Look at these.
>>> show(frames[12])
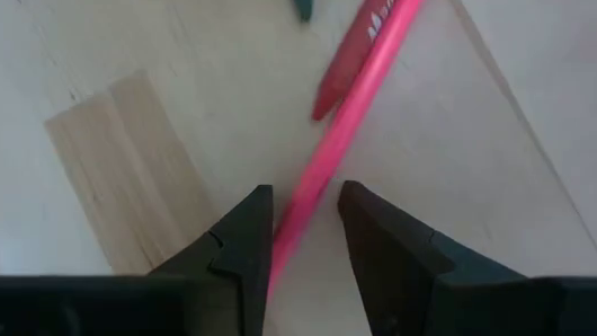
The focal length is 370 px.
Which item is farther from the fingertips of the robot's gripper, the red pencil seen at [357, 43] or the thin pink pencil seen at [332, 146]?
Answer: red pencil
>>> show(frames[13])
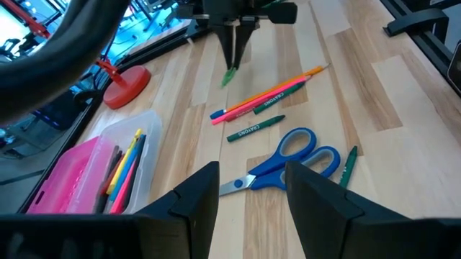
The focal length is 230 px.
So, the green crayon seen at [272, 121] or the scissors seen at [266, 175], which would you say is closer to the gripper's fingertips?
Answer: scissors
